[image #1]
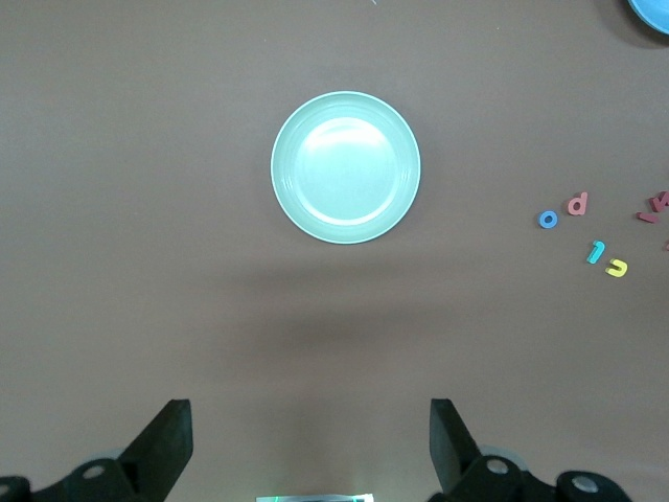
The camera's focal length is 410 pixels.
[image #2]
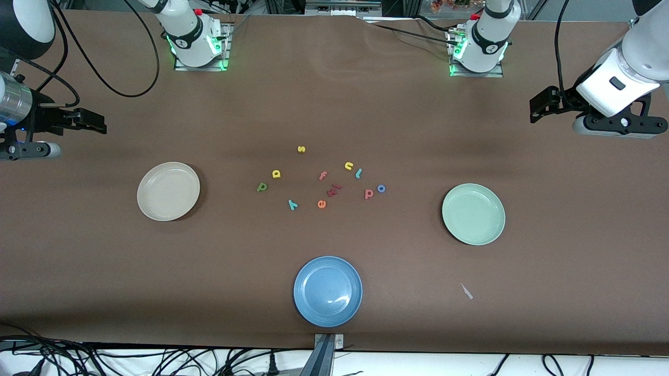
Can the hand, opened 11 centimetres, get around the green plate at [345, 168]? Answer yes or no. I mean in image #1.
No
